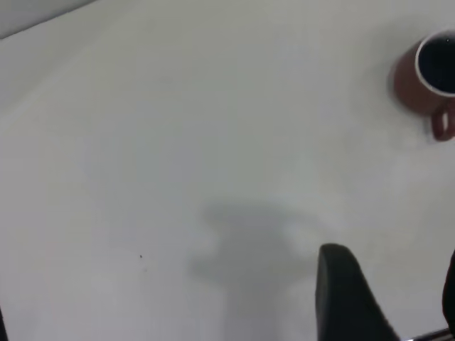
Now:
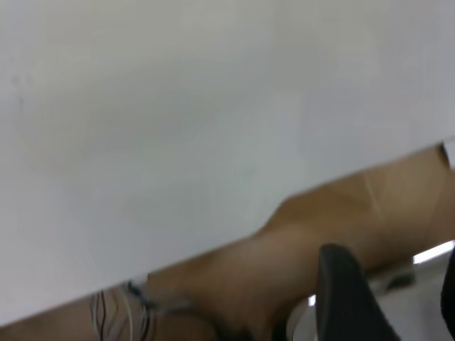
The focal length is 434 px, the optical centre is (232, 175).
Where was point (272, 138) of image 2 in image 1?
hidden
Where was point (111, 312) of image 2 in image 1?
out of view
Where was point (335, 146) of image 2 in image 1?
[398, 316]
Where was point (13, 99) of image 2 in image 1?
[142, 272]
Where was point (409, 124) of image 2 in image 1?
out of view
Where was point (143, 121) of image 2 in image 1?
[240, 290]
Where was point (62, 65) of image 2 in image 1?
[177, 245]
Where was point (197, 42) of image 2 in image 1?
[280, 225]
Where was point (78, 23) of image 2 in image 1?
[187, 210]
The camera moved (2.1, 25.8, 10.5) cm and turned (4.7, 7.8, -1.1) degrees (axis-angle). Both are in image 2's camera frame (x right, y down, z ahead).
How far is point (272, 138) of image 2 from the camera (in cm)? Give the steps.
In image 1: hidden, so can't triangulate
Estimated depth: about 45.6 cm
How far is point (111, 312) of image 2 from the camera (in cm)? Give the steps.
In image 1: out of view, so can't triangulate
Estimated depth: about 106.8 cm
